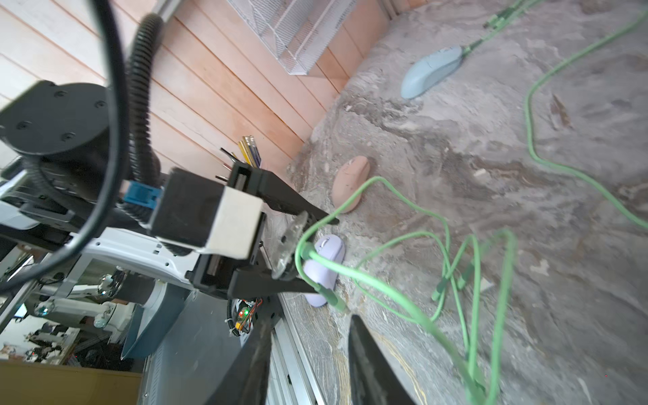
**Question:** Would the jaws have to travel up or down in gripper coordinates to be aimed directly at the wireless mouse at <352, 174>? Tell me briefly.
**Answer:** It's down.

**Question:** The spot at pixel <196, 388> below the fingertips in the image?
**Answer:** Yes.

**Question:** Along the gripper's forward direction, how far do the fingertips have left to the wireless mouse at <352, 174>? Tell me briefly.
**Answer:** Roughly 322 millimeters ahead of the tips.

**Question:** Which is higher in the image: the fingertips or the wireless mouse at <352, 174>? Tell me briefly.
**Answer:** In the image, the wireless mouse at <352, 174> appears higher than the fingertips.

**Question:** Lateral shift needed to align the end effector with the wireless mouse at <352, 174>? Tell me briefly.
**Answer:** 71 millimeters right, more or less.

